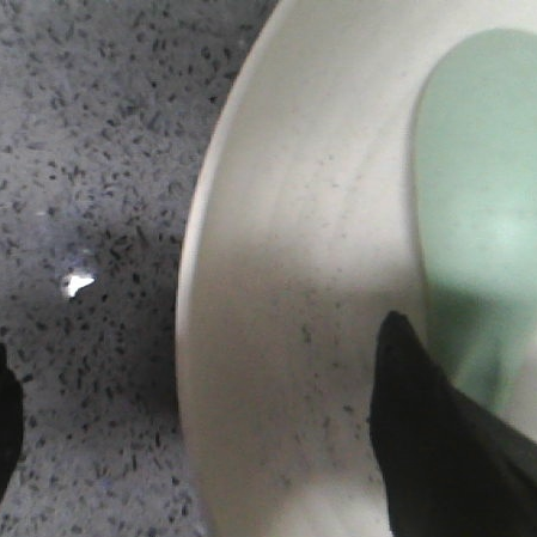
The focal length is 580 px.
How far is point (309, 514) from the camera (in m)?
0.135
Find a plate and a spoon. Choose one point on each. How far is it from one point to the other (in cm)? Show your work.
Plate: at (299, 257), depth ≈ 13.4 cm
Spoon: at (501, 164), depth ≈ 13.2 cm
Offset across the image ≈ 4.9 cm
Depth offset = 13.4 - 13.2 = 0.2 cm
Straight-line distance = sqrt(offset across the image^2 + depth offset^2) = sqrt(4.9^2 + 0.2^2) = 4.9 cm
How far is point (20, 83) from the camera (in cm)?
14.2
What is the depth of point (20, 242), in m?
0.146
